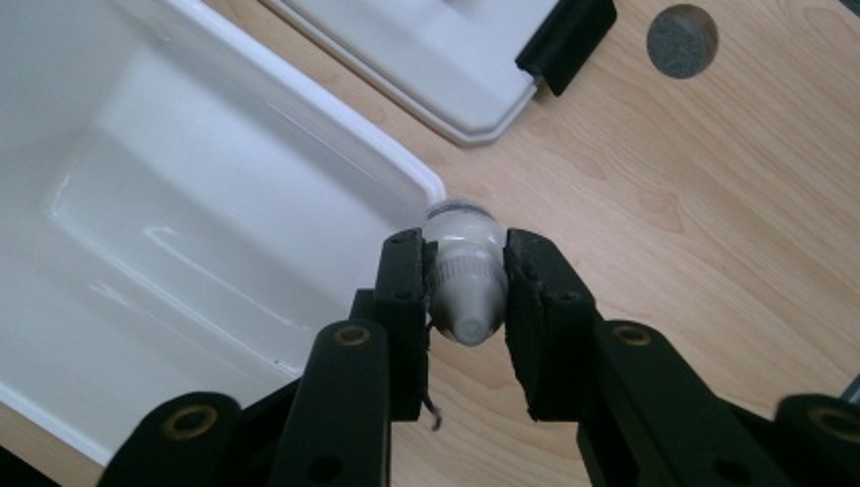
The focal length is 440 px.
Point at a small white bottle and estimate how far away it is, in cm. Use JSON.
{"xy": [463, 274], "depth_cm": 9.4}
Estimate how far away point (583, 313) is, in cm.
7.6
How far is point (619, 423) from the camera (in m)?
0.06
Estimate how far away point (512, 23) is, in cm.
26.7
